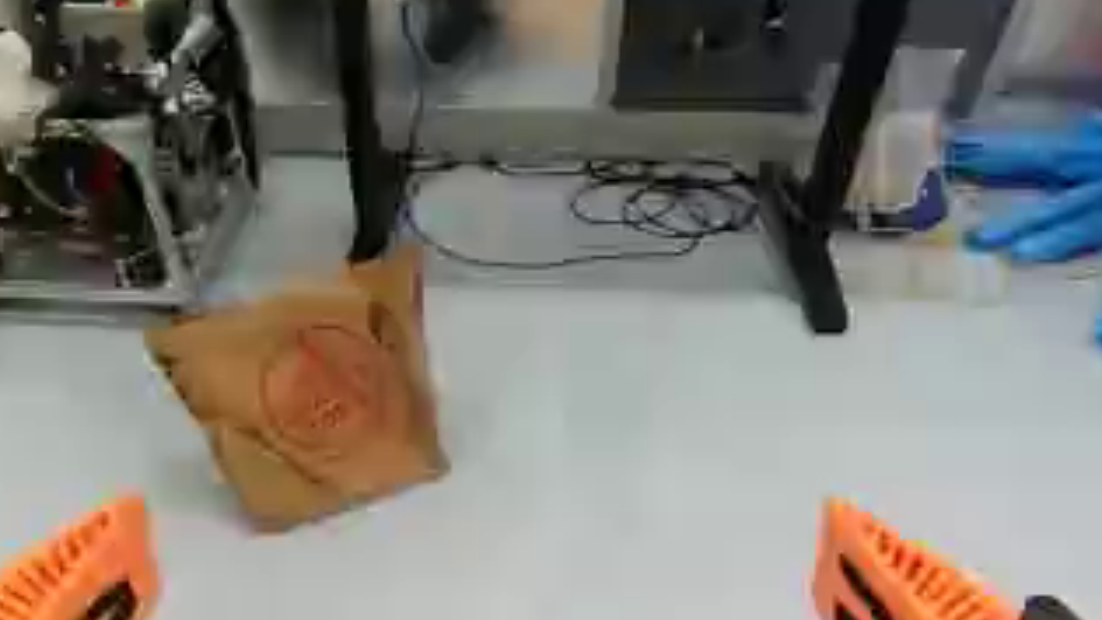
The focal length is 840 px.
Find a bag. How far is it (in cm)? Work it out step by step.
Position in the image: (306, 394)
Endpoints: (205, 432), (425, 361)
Apparent span = sqrt((425 - 205)**2 + (432 - 361)**2) = 231 px
Physical span ~ 30.3 cm
Depth = focal length * physical span / apparent span = 840 * 30.3 / 231 = 110.2 cm
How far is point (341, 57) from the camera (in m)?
1.401
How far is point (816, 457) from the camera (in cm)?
127.6
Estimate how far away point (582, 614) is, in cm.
109.0
